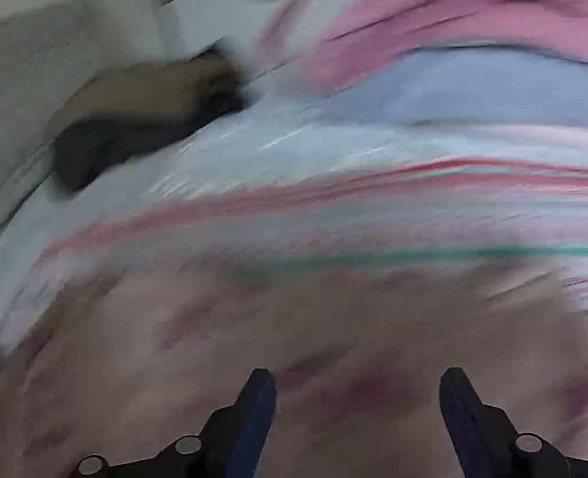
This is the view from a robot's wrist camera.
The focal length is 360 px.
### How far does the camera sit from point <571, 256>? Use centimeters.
26.0 centimeters

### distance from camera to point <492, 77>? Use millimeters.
398 millimeters

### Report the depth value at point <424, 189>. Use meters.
0.390 meters

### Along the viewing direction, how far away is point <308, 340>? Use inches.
9.4 inches

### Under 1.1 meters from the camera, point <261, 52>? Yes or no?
yes

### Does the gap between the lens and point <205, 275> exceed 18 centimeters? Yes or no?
yes

